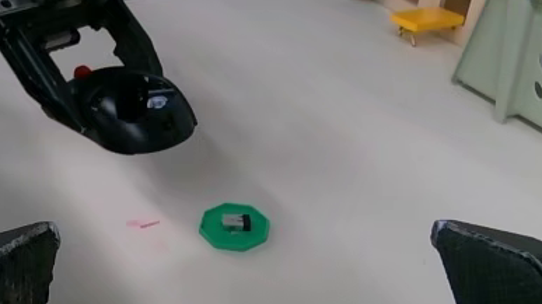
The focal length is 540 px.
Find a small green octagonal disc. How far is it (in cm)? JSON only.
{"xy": [216, 233], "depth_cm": 36.5}
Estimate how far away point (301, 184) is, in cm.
41.3
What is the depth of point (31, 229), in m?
0.093
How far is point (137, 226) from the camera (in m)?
0.378
